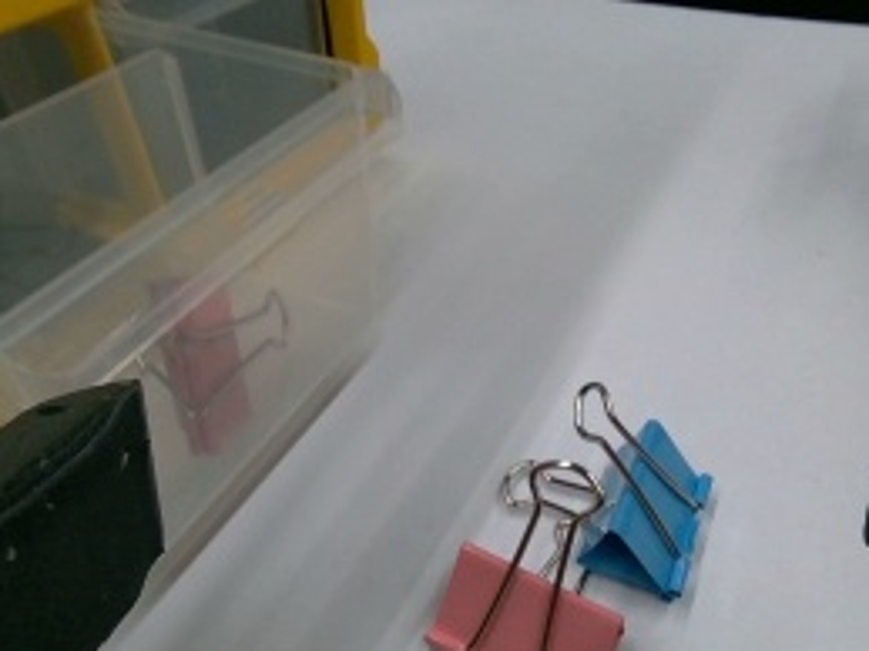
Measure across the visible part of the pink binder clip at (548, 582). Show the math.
Real span ≈ 3.9 cm
Edges: (464, 545), (620, 615)
Span in the image = sqrt((620 - 464)^2 + (615 - 545)^2) = 171 px
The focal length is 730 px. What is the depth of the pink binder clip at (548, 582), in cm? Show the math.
Depth = focal length * real span / span in the image = 730 * 3.9 / 171 = 16.6 cm
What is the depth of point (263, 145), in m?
0.153
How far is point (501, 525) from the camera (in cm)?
20.6
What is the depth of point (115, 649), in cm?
18.1
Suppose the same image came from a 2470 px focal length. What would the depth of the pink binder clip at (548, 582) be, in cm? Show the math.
Depth = focal length * real span / span in the image = 2470 * 3.9 / 171 = 56.3 cm
